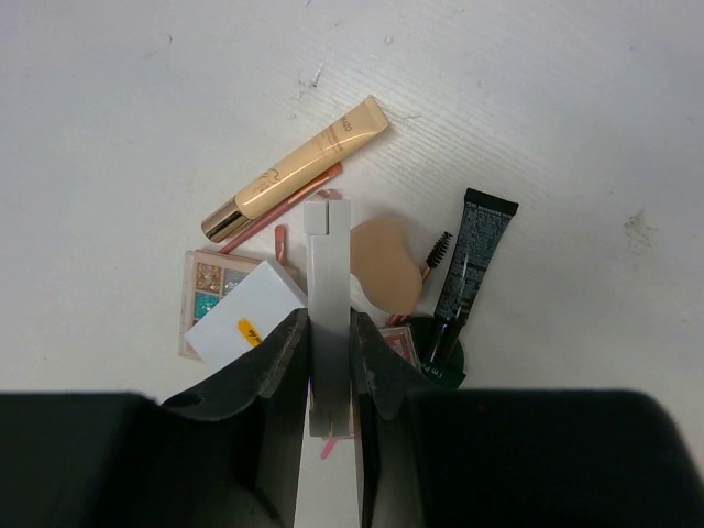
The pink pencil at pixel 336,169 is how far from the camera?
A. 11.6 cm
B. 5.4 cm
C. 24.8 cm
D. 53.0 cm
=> C.
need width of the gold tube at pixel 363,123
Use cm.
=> 1.8 cm
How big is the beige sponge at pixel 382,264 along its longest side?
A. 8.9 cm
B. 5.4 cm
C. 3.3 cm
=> B.
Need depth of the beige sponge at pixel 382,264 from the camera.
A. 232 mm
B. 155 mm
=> A.
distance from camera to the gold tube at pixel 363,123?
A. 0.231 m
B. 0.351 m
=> A.
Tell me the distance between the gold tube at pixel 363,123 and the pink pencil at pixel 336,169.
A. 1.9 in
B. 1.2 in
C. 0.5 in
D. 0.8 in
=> B.
